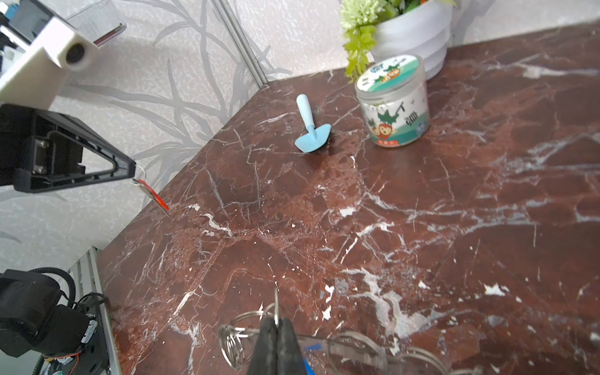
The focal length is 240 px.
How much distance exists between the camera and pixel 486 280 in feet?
0.741

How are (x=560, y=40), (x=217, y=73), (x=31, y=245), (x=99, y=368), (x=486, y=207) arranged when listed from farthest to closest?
(x=217, y=73) > (x=31, y=245) > (x=560, y=40) > (x=99, y=368) > (x=486, y=207)

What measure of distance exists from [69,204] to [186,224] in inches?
14.53

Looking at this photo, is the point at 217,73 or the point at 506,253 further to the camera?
the point at 217,73

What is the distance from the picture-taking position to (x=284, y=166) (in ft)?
1.528

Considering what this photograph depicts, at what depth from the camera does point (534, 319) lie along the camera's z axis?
0.653 ft

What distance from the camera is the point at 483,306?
0.215 m

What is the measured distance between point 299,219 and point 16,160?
0.301 m

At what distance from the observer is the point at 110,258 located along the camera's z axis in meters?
0.533

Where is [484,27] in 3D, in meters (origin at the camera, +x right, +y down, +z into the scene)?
(0.319, -0.263, 0.472)

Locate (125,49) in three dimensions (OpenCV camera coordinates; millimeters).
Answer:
(-461, -342, 602)

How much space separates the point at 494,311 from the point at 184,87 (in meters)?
0.820

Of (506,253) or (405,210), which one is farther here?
(405,210)

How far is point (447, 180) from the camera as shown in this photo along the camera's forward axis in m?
0.303

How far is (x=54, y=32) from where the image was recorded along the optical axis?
17.8 centimetres

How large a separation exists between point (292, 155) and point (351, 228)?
211 millimetres

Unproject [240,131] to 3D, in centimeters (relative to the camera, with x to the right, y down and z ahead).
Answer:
(-17.0, -14.4, 67.0)

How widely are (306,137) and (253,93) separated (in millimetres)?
517

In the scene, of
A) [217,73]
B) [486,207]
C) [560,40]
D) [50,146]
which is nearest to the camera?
[50,146]

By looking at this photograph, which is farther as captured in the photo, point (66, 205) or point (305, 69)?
point (305, 69)

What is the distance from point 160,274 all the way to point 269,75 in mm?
711

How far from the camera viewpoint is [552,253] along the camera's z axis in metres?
0.221

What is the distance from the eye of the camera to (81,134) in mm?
193
